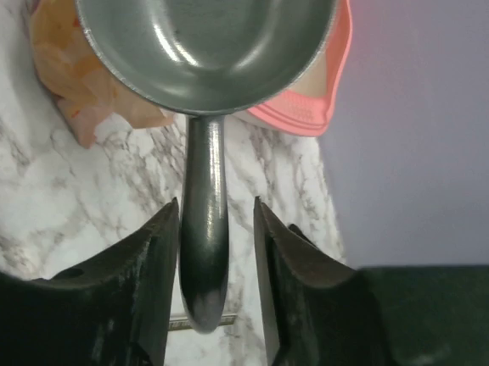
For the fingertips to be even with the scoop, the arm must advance 0.035 m.
